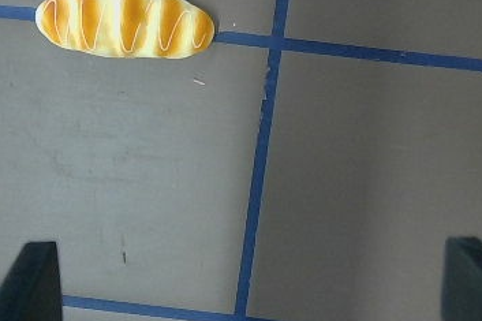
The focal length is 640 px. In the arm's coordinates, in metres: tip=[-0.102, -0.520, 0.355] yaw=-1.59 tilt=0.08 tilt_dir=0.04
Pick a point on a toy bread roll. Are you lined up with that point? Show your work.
Toy bread roll: at (119, 14)
Spot straight below the gripper: (232, 95)
Offset right in the picture ≈ -0.081 m
Offset up in the picture ≈ 0.065 m
Picture right, in the arm's axes = (cos(yaw), sin(yaw)) = (cos(-1.59), sin(-1.59)) = (-0.019, -1.000)
Picture up, in the arm's axes = (-sin(yaw), cos(yaw)) = (1.000, -0.019)
Move = offset right × picture right + offset up × picture up = -0.081 × (-0.019, -1.000) + 0.065 × (1.000, -0.019) = (0.067, 0.080) m
Goal = tip + move = (-0.102, -0.520) + (0.067, 0.080) = (-0.035, -0.440) m
Length of the move = √(0.067² + 0.080²) = 0.104 m
Lined up (within 0.02 m)? 0.104 ≥ 0.02, so no
